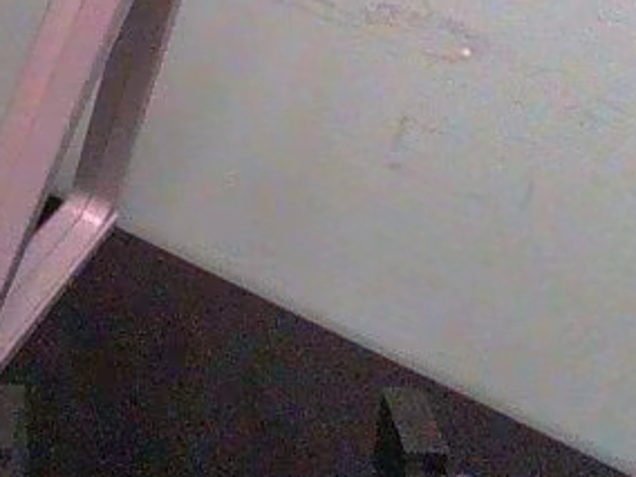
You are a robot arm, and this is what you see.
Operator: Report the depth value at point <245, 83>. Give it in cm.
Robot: 40.9 cm.
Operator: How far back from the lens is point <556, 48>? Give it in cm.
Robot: 38.9 cm.
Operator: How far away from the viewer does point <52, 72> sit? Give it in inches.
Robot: 10.2 in.
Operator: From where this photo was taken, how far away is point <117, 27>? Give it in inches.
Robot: 10.3 in.
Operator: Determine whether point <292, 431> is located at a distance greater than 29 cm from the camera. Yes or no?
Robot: Yes.
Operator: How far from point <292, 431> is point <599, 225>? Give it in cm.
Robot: 16.5 cm.
